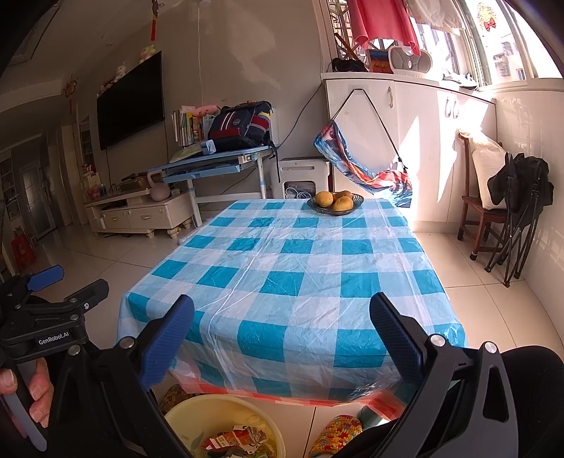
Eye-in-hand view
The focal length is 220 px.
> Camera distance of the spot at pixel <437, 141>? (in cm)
~97 cm.
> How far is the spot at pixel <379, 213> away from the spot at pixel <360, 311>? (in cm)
~34 cm.
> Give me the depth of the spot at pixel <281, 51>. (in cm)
~113 cm.
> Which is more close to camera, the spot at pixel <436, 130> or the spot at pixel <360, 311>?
The spot at pixel <360, 311>.
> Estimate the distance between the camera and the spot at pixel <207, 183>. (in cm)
~171 cm.
